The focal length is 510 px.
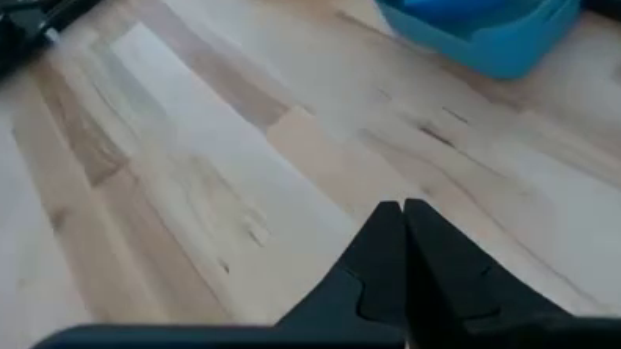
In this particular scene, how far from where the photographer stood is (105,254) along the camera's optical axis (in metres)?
0.401

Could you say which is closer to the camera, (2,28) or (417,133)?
(417,133)

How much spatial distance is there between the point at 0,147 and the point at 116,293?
26.8 cm

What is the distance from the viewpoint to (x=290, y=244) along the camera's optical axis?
1.119ft

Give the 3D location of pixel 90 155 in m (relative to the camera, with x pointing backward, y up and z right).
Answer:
(-0.477, 0.018, -0.199)

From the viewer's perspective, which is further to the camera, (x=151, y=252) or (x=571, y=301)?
(x=151, y=252)

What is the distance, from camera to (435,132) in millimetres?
344

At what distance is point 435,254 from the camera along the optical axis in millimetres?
79

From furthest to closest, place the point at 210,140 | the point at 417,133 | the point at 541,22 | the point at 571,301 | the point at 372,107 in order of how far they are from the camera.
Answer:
the point at 210,140
the point at 372,107
the point at 417,133
the point at 541,22
the point at 571,301

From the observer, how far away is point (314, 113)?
39.8cm

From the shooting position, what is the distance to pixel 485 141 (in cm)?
32.5

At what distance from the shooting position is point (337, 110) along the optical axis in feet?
1.280

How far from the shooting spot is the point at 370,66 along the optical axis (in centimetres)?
40.2

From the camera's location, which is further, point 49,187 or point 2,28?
point 2,28

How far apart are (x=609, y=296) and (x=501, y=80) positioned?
6.34 inches

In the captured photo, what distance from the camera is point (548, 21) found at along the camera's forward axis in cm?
30.3

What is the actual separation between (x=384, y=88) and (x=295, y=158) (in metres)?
0.087

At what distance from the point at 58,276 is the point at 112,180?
3.34 inches

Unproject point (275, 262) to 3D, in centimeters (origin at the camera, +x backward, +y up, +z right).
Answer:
(-33.8, -5.6, -2.2)

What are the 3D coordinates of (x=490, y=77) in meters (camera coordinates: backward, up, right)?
(-0.350, 0.069, 0.128)

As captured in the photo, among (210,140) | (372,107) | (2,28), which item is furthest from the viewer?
(2,28)

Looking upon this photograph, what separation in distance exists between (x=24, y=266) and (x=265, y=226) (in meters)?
0.213

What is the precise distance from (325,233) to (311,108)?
11.3 centimetres
